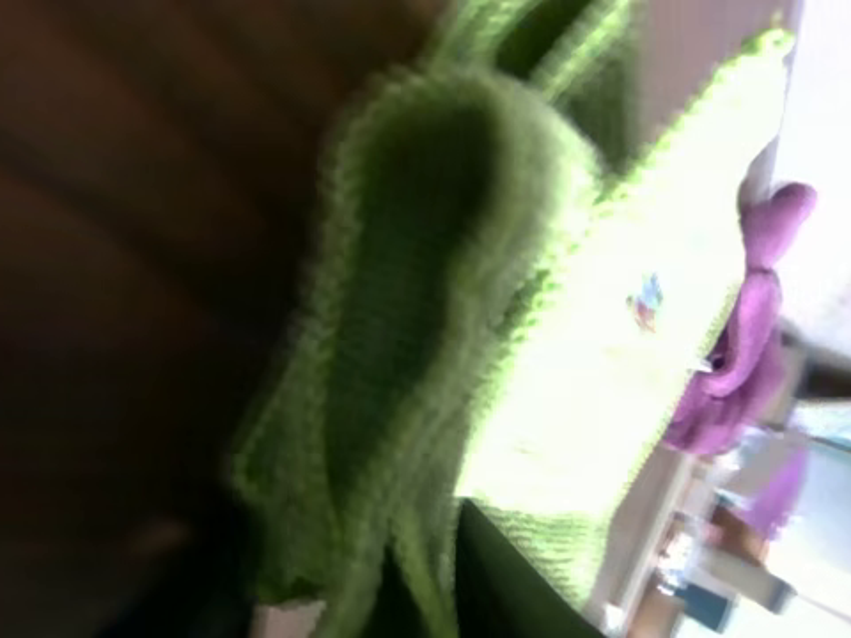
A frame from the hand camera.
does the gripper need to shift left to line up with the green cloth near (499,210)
No.

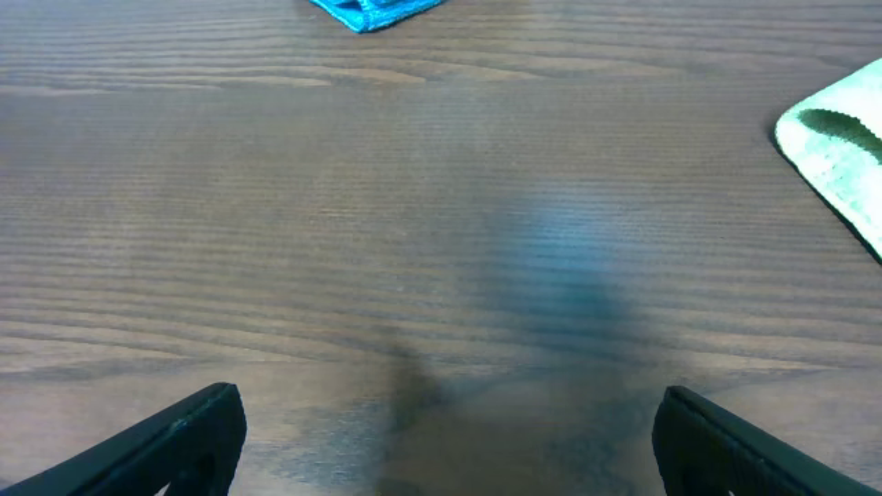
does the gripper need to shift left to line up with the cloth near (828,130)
No.

